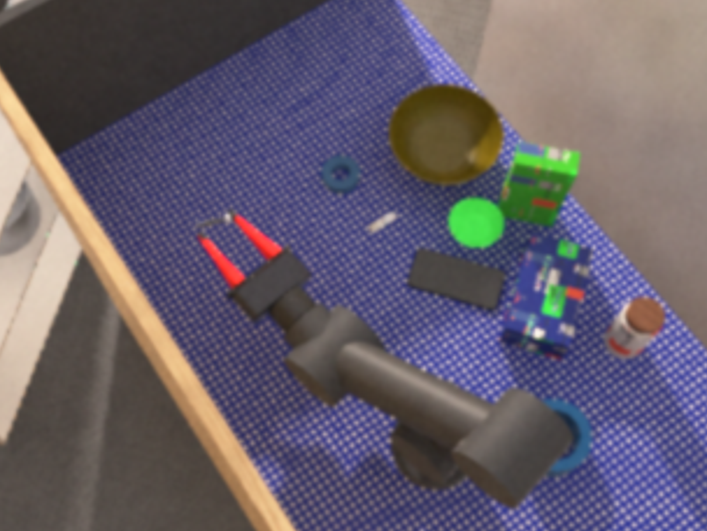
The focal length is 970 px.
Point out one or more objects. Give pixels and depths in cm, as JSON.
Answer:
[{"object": "box", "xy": [547, 296], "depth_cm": 152.7}, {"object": "jar", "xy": [633, 327], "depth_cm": 144.5}, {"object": "bowl", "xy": [445, 133], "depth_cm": 171.0}]

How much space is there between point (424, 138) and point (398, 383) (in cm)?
55.9

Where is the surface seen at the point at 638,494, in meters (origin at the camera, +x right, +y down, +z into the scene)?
(0.424, 0.342, 1.474)

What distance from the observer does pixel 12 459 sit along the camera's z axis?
2243 mm

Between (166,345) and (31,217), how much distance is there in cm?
122.9

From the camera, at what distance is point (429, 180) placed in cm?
160.4

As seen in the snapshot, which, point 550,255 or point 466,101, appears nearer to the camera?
point 550,255

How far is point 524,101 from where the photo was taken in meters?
2.393

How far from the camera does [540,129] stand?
2.399 metres

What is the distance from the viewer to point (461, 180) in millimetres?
1648

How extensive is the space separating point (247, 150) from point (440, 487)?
0.665 metres

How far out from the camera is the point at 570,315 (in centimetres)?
151.5

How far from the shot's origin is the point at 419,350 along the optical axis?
61.30 inches

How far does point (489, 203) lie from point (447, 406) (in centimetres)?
49.0

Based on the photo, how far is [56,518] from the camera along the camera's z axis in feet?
7.192

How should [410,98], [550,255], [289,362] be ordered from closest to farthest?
[289,362] → [550,255] → [410,98]

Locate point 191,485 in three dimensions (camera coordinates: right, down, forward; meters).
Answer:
(-0.375, 0.511, 2.228)

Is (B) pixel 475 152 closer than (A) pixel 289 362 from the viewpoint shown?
No
